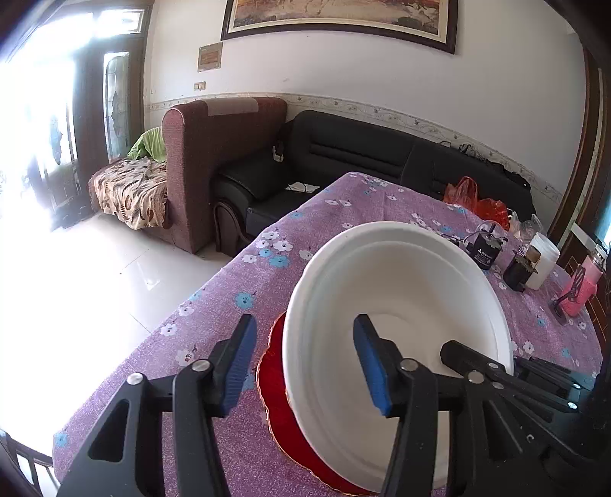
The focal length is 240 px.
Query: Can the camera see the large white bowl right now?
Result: yes
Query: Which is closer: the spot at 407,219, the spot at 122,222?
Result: the spot at 407,219
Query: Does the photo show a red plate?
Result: yes
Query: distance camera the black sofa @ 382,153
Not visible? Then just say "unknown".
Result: ~129.6 cm
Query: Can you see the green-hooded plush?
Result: no
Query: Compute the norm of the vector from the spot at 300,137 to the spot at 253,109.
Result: ~36.6 cm
